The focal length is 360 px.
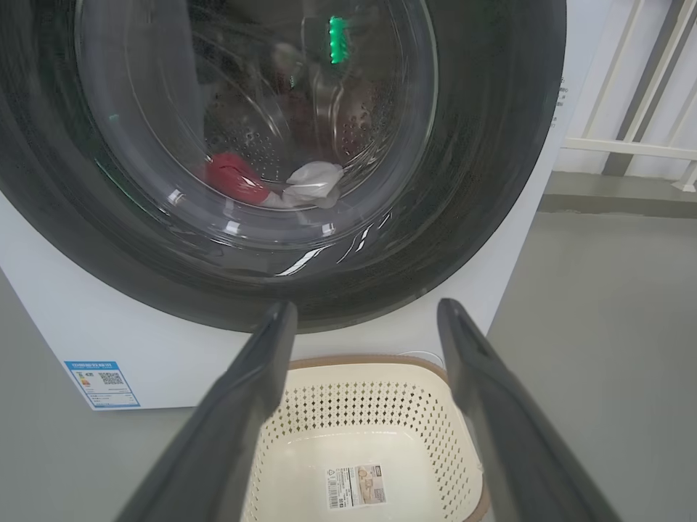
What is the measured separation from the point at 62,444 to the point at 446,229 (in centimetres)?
65.5

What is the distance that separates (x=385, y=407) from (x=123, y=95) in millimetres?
529

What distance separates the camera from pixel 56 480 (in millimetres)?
490

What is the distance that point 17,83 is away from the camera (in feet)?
0.95

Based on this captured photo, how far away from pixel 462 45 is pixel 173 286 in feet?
1.17

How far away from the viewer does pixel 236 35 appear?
1.252ft

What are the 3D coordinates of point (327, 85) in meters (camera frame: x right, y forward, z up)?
(-0.023, 0.414, 0.202)

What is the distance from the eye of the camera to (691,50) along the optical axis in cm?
122.5

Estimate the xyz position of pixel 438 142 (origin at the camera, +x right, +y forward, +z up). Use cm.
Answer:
(8.6, 33.2, 11.1)

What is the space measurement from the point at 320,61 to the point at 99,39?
20.5 cm

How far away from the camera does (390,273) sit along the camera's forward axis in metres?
0.39

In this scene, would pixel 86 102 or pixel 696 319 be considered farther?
pixel 696 319

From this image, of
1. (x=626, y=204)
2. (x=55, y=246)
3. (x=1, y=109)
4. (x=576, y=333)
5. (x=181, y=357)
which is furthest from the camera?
(x=626, y=204)

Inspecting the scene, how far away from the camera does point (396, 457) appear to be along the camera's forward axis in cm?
53.2

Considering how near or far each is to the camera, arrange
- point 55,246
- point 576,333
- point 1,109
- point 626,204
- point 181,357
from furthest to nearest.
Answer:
point 626,204, point 576,333, point 181,357, point 55,246, point 1,109

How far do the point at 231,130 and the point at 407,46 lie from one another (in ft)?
0.77

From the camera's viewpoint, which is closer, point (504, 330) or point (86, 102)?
point (86, 102)

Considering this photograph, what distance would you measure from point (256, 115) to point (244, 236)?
6.02 inches

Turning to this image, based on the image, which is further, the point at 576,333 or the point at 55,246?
the point at 576,333

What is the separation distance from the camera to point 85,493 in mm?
479

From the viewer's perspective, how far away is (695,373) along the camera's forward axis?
27.27 inches

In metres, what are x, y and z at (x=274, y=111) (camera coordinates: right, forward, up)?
(-0.090, 0.443, 0.182)

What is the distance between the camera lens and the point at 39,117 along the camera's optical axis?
1.006 feet
